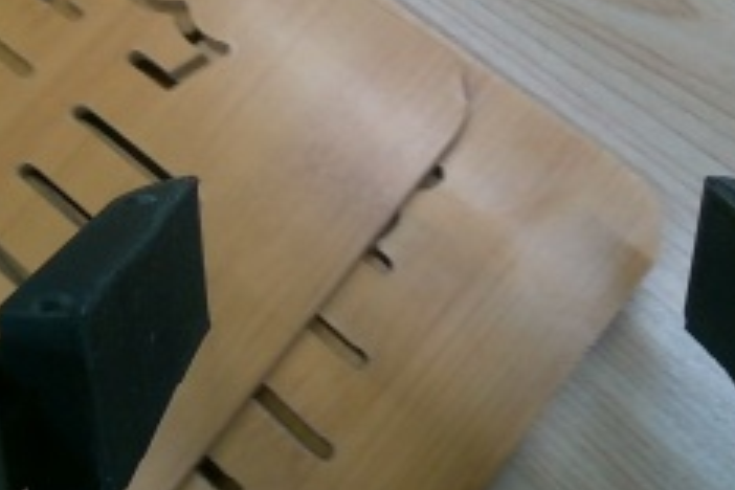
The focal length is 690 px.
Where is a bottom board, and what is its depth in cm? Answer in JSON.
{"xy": [513, 255], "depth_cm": 12.3}
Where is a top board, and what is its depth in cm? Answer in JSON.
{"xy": [42, 114], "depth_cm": 13.8}
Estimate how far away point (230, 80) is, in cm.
13.7
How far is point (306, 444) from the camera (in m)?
0.116
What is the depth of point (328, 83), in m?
0.136
